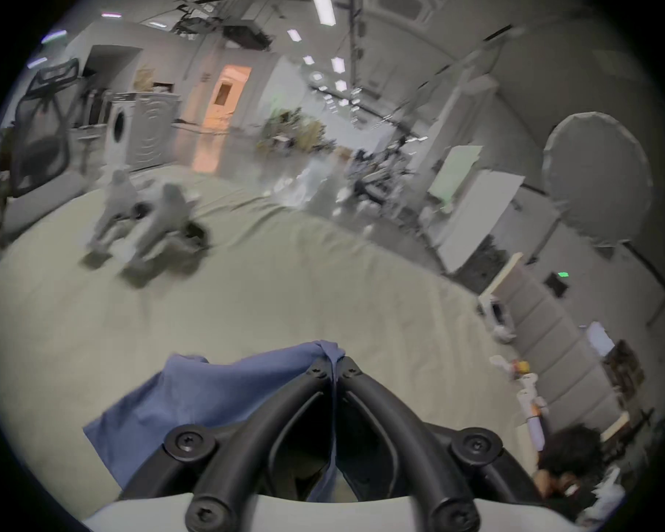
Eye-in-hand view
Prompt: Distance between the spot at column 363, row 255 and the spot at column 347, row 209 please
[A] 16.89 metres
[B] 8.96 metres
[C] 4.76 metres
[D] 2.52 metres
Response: D

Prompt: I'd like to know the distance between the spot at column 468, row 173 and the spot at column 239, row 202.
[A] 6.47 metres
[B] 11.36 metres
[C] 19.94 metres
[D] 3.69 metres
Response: D

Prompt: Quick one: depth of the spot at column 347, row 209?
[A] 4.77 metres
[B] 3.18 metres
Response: B

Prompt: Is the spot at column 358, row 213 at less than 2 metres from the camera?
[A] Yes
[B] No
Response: B

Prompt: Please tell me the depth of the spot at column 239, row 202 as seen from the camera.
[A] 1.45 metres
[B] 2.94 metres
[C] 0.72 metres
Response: C

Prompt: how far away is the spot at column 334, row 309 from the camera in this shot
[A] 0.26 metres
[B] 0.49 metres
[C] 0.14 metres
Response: B

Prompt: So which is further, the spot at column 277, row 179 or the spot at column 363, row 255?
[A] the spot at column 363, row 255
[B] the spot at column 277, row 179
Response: B

